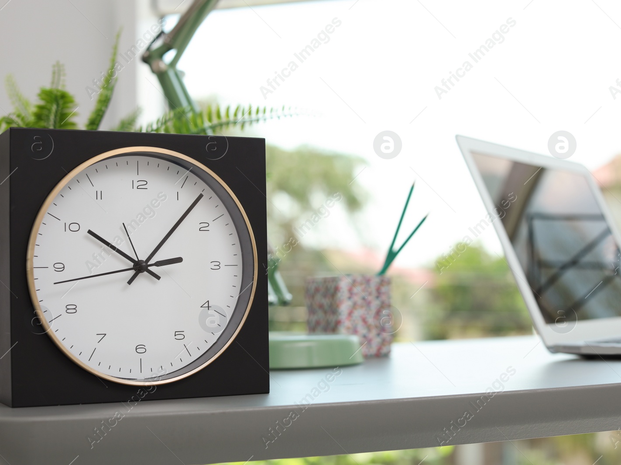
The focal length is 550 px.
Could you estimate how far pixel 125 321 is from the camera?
0.54 meters

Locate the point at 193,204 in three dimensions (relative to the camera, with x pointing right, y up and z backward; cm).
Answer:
(-12, 3, -58)

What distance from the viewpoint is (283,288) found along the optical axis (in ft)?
3.32

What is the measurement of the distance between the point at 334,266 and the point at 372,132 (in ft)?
6.53

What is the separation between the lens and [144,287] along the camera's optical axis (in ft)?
1.82

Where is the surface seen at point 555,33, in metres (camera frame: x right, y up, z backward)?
(1.20, 0.98, -2.70)

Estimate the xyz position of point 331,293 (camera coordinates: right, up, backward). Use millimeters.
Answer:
(39, -115, -1032)

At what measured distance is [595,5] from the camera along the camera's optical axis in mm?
2654

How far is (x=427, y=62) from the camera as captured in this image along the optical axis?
9.79 feet

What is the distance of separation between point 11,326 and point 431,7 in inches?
112

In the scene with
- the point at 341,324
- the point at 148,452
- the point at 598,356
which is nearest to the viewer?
the point at 148,452

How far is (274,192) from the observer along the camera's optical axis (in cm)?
516

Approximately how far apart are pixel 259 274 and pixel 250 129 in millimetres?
3805

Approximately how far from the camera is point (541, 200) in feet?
3.40

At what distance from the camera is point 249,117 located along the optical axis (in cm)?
97

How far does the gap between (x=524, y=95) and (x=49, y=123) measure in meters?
2.53

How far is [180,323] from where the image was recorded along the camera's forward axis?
1.83 ft

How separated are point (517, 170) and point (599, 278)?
0.92 ft

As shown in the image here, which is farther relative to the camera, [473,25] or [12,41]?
[473,25]

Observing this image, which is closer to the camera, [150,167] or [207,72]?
[150,167]

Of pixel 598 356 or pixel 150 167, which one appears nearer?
pixel 150 167

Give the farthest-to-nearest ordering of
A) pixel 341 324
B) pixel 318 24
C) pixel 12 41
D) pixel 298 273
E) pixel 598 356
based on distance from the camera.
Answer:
pixel 298 273
pixel 318 24
pixel 12 41
pixel 341 324
pixel 598 356

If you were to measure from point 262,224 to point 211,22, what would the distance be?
2372 millimetres
